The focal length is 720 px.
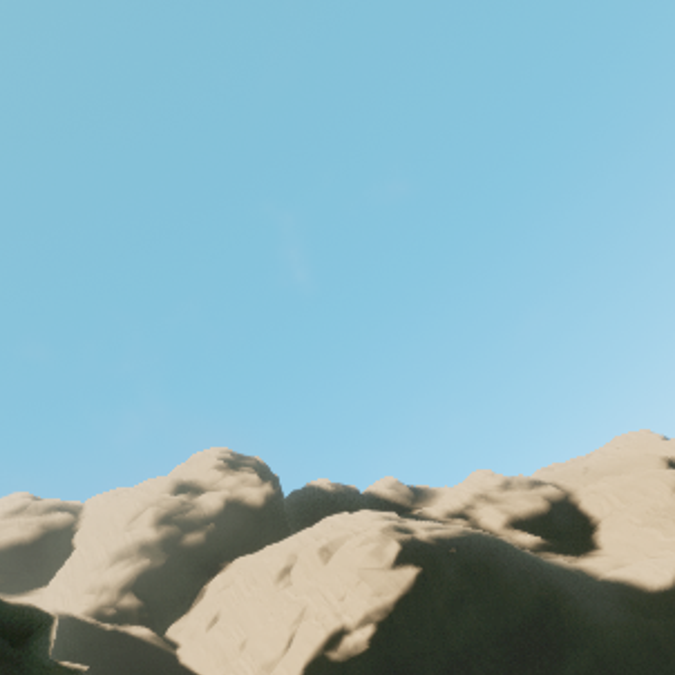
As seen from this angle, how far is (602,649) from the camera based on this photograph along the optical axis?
62.3m

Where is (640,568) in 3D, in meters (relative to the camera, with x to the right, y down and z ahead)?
(30.82, 24.42, 74.36)

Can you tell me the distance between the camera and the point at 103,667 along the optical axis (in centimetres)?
5772

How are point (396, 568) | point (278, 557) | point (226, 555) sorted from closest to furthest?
point (396, 568)
point (278, 557)
point (226, 555)

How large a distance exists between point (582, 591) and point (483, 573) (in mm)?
15080

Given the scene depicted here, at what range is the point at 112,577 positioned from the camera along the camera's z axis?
66789 mm

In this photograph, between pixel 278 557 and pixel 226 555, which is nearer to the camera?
pixel 278 557

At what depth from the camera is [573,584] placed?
70067 millimetres

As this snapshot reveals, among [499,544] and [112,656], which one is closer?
[112,656]

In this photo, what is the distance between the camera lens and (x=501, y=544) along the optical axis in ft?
217

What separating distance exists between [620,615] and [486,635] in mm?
15301

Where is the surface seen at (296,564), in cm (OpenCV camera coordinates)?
(-388, 2077, 6208)

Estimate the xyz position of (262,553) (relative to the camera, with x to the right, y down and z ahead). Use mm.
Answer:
(-7589, 21724, 68105)

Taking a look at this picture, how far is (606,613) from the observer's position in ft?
213

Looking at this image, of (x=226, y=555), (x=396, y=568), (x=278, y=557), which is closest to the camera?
(x=396, y=568)

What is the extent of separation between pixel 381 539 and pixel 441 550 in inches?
226

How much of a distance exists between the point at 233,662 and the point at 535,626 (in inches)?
1025

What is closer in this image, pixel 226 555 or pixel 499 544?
pixel 499 544

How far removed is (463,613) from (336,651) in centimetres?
1334

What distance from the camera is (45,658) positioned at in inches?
582

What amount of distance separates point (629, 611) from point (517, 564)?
13041mm

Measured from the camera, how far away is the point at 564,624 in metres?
61.5

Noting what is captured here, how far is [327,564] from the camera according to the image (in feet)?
198
